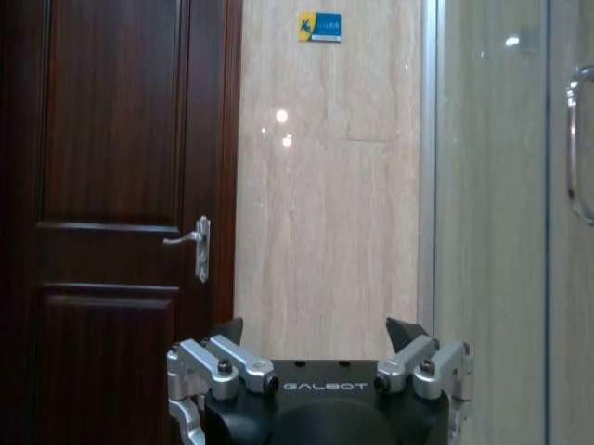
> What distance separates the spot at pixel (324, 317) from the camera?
83.4 centimeters.
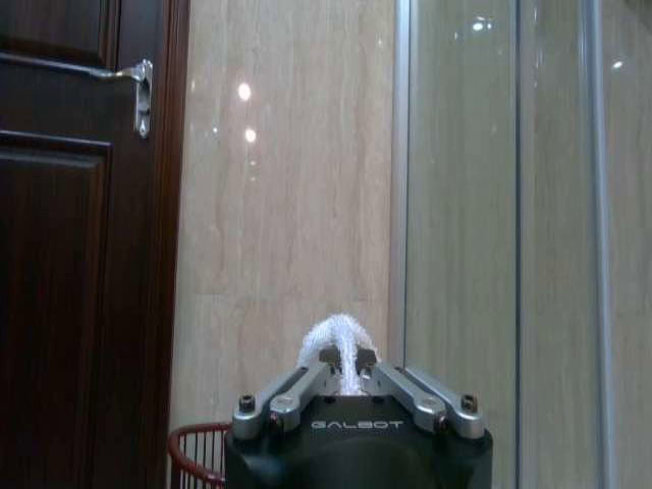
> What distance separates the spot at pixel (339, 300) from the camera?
81.0 centimeters.
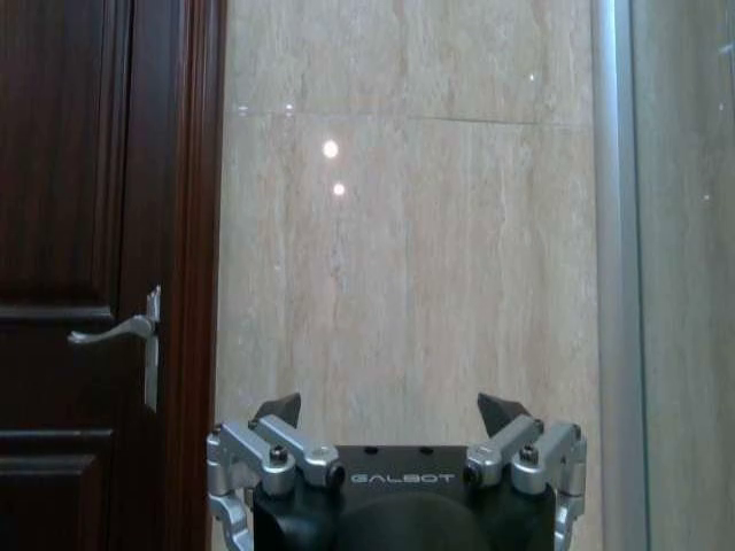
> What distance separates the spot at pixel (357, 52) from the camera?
51.3 centimeters.
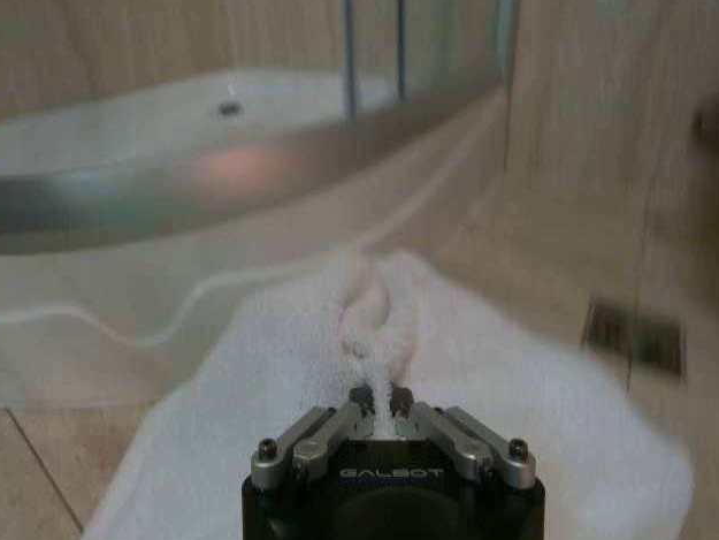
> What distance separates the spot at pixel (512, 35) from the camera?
75.5 centimeters.
